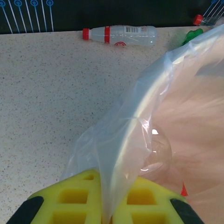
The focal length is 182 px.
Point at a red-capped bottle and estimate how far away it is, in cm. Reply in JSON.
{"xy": [120, 35], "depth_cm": 49.3}
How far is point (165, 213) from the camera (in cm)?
5.5
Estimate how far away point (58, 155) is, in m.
0.391
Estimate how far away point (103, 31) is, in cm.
49.6
